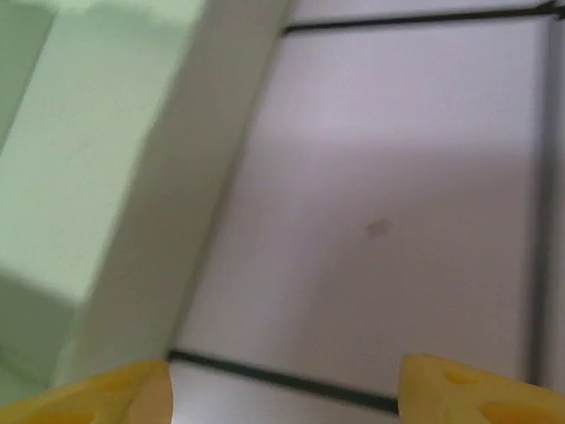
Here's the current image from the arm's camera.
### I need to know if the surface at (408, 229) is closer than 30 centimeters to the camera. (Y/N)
Y

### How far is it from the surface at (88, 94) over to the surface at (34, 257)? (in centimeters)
6.1 centimeters

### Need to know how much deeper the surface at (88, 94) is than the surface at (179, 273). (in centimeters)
3.7 centimeters

